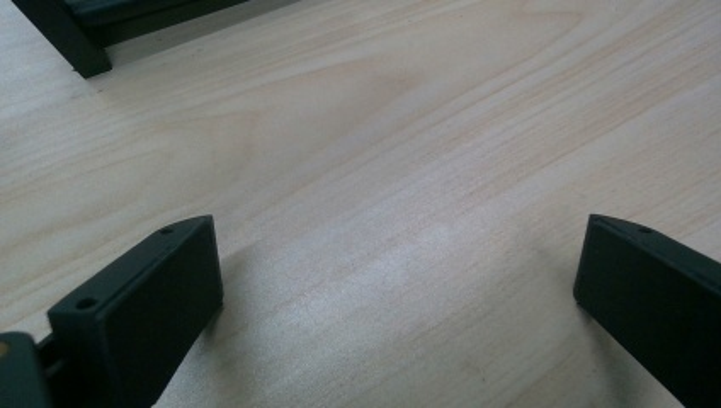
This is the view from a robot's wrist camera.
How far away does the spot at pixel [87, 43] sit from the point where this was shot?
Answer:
9.1 centimetres.
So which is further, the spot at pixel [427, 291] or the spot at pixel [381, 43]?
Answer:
The spot at pixel [381, 43].
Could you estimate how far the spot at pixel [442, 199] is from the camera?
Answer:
8.3 centimetres.
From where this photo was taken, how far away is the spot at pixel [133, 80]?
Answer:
9.8 centimetres.
